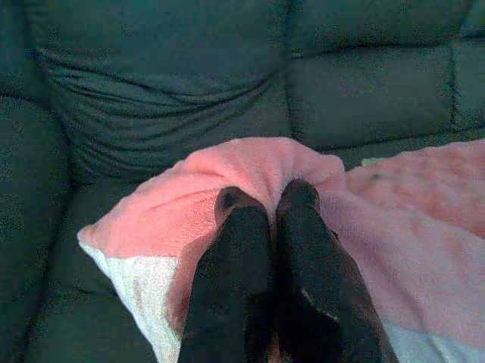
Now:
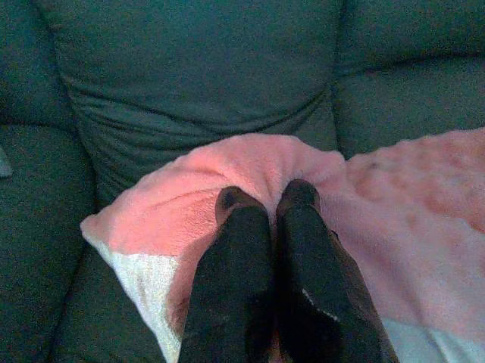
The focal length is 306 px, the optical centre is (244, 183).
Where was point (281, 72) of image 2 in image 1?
[240, 52]
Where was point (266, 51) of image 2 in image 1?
[226, 32]
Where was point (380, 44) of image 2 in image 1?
[323, 32]
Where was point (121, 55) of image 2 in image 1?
[96, 29]
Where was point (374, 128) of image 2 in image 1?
[320, 105]
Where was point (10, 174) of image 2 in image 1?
out of view
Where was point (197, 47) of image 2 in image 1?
[166, 25]
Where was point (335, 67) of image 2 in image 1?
[286, 51]
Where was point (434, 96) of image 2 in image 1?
[368, 78]
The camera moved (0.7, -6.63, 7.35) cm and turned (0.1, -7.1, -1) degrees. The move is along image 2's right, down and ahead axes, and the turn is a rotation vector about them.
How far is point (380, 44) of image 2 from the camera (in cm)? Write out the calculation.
In image 1: (323, 32)
Lens distortion: small
Without the rotation = (323, 32) rotated by (-0.1, 7.1, 1) degrees = (368, 28)
Shift in y = 28 - 44 = -16 px
Pixels from centre = 28 - 183 = -155 px
Depth = (focal length * move down - pixels from centre * move ahead) / shift = (306 * (-6.63) - (-155) * 7.35) / (-16) = (-2028.78 - (-1139.25)) / (-16) = -889.53 / (-16) = 55.6 cm
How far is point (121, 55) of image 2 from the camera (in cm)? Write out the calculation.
In image 1: (96, 29)
Lens distortion: small
Without the rotation = (96, 29) rotated by (-0.1, 7.1, 1) degrees = (143, 35)
Shift in x = 143 - 121 = 22 px
Pixels from centre = 143 - 244 = -101 px
Depth = (focal length * move right - pixels from centre * move ahead) / shift = (306 * 0.7 - (-101) * 7.35) / 22 = (214.2 - (-742.35)) / 22 = 956.55 / 22 = 43.5 cm
